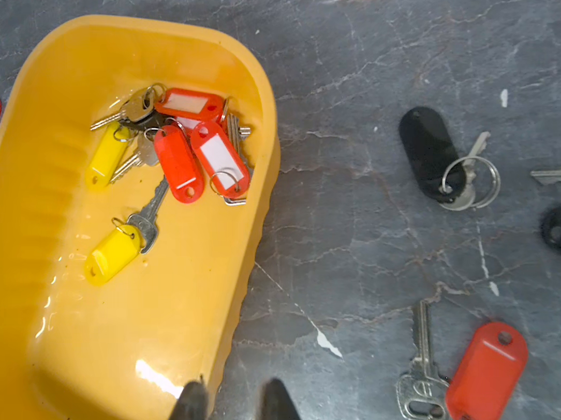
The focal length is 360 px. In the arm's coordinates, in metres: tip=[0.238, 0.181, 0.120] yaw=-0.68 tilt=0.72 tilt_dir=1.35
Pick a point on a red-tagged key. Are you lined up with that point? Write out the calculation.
Red-tagged key: pixel (496, 357)
Going straight down, the gripper lands at: (309, 315)
Error right in the image ≈ 0.086 m
Error up in the image ≈ -0.011 m
Image right, in the arm's axes = (cos(yaw), sin(yaw)) = (cos(-0.68), sin(-0.68)) = (0.778, -0.629)
Image up, in the arm's axes = (-sin(yaw), cos(yaw)) = (0.629, 0.778)
Move = error right * image right + error up * image up = 0.086 * (0.778, -0.629) + (-0.011) * (0.629, 0.778) = (0.060, -0.063) m
New position = tip + move = (0.238, 0.181) + (0.060, -0.063) = (0.298, 0.118) m
Distance to move = sqrt(0.060^2 + (-0.063)^2) = 0.087 m
Lined up (within 0.02 m)? 0.087 >= 0.02, so no
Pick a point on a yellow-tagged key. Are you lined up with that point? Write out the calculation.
Yellow-tagged key: pixel (113, 254)
Going straight down, the gripper lands at: (309, 315)
Error right in the image ≈ -0.129 m
Error up in the image ≈ 0.029 m
Image right, in the arm's axes = (cos(yaw), sin(yaw)) = (cos(-0.68), sin(-0.68)) = (0.778, -0.629)
Image up, in the arm's axes = (-sin(yaw), cos(yaw)) = (0.629, 0.778)
Move = error right * image right + error up * image up = -0.129 * (0.778, -0.629) + 0.029 * (0.629, 0.778) = (-0.082, 0.104) m
New position = tip + move = (0.238, 0.181) + (-0.082, 0.104) = (0.156, 0.285) m
Distance to move = sqrt((-0.082)^2 + 0.104^2) = 0.132 m
Lined up (within 0.02 m)? 0.132 >= 0.02, so no
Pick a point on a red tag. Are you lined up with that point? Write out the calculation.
Red tag: pixel (181, 169)
Going straight down, the gripper lands at: (309, 315)
Error right in the image ≈ -0.077 m
Error up in the image ≈ 0.079 m
Image right, in the arm's axes = (cos(yaw), sin(yaw)) = (cos(-0.68), sin(-0.68)) = (0.778, -0.629)
Image up, in the arm's axes = (-sin(yaw), cos(yaw)) = (0.629, 0.778)
Move = error right * image right + error up * image up = -0.077 * (0.778, -0.629) + 0.079 * (0.629, 0.778) = (-0.010, 0.110) m
New position = tip + move = (0.238, 0.181) + (-0.010, 0.110) = (0.228, 0.291) m
Distance to move = sqrt((-0.010)^2 + 0.110^2) = 0.110 m
Lined up (within 0.02 m)? 0.110 >= 0.02, so no
